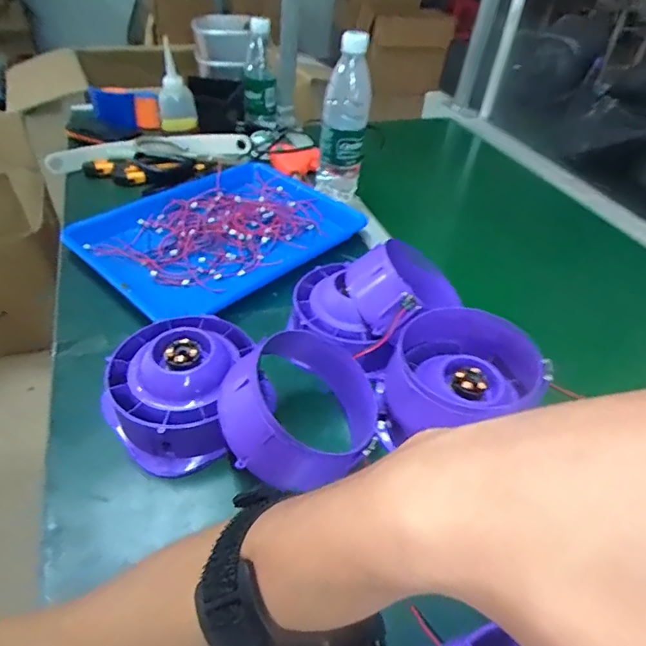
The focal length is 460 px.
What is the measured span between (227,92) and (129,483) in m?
0.724

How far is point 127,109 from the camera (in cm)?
85.7

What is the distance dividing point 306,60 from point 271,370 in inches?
38.50

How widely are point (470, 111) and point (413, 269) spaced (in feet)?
2.560

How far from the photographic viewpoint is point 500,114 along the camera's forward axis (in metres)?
1.041

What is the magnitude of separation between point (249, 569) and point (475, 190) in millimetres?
1115

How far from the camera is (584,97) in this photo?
1.013 m

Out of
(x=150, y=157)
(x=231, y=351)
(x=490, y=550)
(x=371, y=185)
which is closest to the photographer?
(x=490, y=550)

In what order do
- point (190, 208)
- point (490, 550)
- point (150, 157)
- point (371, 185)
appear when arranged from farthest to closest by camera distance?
point (371, 185)
point (150, 157)
point (190, 208)
point (490, 550)

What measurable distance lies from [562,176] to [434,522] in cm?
90.7

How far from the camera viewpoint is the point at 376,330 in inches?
17.52

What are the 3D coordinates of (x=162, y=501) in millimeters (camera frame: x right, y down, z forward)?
(-129, 144, 375)

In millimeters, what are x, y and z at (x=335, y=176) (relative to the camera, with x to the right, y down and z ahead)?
(19, -227, 719)

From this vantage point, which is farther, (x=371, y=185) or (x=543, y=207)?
(x=543, y=207)

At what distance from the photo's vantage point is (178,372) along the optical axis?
0.384m

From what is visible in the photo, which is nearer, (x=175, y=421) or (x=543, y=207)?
(x=175, y=421)

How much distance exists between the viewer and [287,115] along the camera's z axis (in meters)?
0.950

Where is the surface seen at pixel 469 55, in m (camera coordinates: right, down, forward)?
(0.327, -0.596, 1.036)

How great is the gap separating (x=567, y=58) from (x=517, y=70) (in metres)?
0.123

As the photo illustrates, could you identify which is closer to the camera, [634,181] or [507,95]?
[634,181]

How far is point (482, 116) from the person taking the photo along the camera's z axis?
3.512 feet

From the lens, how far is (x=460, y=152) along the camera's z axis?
1.170 meters

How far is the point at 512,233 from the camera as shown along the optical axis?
1.133m
